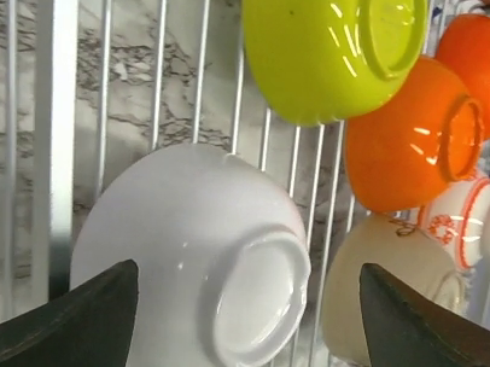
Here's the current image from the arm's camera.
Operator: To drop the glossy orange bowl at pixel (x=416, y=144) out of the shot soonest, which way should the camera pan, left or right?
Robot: left
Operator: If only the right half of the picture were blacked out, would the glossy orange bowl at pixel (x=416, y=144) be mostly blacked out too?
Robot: yes
